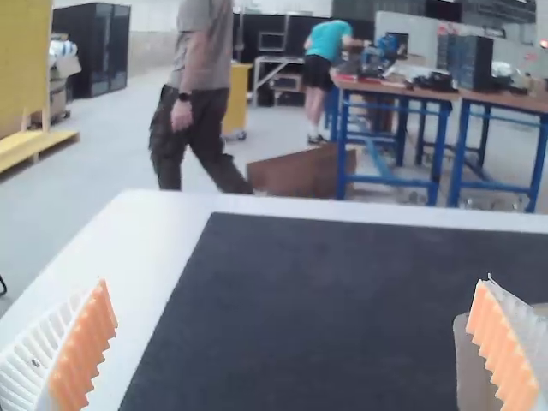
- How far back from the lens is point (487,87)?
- Roughly 2.86 m.
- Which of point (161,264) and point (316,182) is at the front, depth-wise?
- Point (161,264).
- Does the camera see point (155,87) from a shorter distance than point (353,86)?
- No.
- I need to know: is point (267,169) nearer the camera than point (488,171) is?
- Yes.
